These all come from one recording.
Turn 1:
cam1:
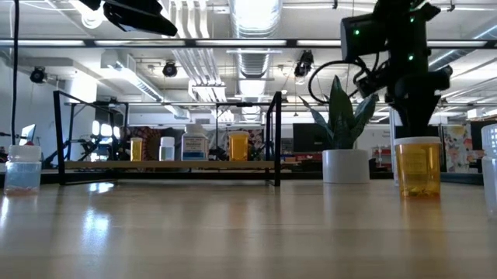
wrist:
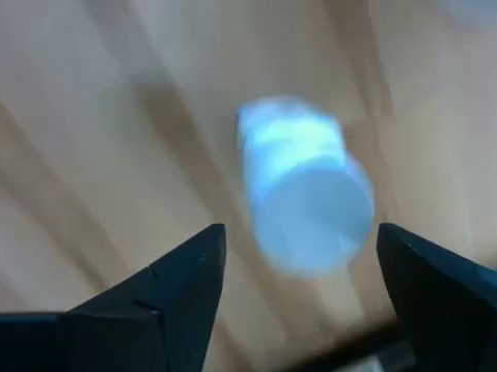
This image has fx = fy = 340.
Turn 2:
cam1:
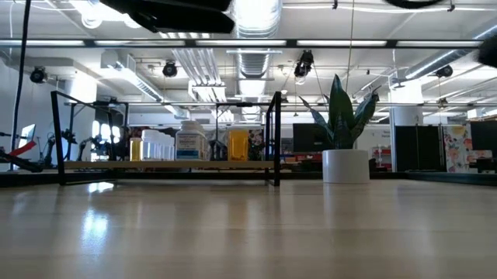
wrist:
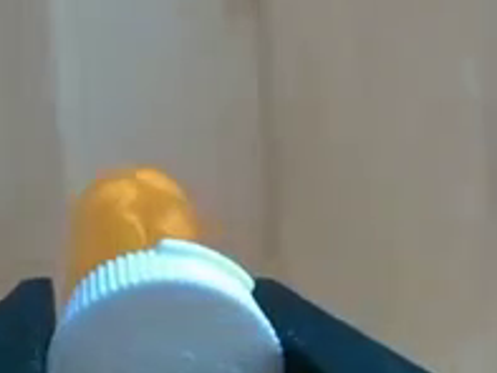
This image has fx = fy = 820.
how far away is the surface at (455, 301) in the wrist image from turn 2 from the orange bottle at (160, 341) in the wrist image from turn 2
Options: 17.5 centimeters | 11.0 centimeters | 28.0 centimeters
11.0 centimeters
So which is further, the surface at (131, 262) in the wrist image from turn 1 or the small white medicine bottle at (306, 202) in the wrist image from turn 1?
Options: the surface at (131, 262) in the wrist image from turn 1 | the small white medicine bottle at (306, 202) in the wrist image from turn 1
the surface at (131, 262) in the wrist image from turn 1
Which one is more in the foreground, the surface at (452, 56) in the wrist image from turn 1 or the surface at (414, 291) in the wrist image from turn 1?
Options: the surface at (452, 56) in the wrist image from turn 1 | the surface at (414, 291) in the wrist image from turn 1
the surface at (414, 291) in the wrist image from turn 1
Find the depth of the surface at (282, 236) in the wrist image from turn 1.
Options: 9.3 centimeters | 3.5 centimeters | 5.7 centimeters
9.3 centimeters
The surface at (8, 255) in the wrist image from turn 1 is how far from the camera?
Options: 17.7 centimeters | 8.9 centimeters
17.7 centimeters
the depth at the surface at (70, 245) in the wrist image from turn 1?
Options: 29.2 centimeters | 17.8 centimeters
17.8 centimeters
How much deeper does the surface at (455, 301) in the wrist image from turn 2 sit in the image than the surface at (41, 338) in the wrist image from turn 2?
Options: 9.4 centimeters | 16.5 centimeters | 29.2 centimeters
9.4 centimeters
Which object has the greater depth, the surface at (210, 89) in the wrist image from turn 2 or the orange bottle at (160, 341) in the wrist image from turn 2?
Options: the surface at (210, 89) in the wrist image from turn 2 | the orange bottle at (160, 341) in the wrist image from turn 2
the surface at (210, 89) in the wrist image from turn 2
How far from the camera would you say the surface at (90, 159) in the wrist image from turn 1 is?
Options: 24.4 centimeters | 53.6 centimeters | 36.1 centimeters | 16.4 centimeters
16.4 centimeters
